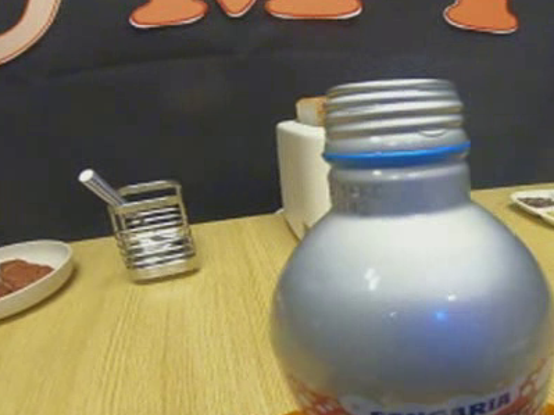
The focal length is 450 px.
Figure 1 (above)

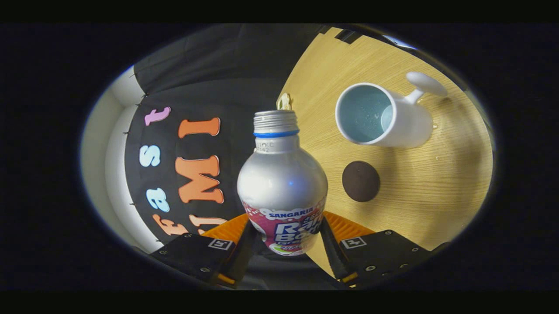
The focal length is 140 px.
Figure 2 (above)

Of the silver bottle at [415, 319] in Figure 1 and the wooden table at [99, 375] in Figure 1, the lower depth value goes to the silver bottle.
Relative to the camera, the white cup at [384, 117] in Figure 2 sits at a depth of 0.12 m.
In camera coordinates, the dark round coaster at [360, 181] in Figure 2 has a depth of 0.18 m.
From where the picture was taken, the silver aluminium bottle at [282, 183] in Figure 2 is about 0.08 m away.
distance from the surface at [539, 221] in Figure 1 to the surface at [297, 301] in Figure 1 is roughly 0.44 m
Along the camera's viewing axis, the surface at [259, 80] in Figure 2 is 0.62 m out.
